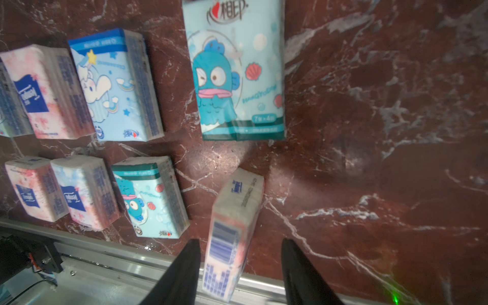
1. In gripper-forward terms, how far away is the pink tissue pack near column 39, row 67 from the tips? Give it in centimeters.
9.2 cm.
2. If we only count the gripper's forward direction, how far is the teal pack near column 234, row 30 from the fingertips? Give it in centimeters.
4.0 cm.
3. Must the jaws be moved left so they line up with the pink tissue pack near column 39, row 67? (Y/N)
Y.
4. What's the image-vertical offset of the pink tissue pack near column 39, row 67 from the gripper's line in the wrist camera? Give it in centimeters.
8.2 cm up.
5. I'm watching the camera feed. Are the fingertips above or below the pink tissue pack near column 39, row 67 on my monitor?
Below.
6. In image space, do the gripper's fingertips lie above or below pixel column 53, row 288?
Above.
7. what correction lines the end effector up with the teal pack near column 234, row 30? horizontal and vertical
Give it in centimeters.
0.4 cm left, then 10.0 cm up.
